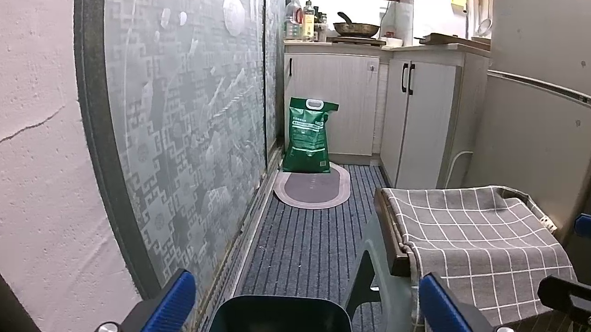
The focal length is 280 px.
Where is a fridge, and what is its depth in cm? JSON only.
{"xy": [539, 110], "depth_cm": 37.6}
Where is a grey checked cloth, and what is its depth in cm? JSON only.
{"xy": [485, 226], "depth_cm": 36.1}
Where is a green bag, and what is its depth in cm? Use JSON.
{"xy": [306, 154], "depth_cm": 151.8}
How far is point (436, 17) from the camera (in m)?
1.219
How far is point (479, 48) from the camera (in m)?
0.570
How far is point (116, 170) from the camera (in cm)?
28.3
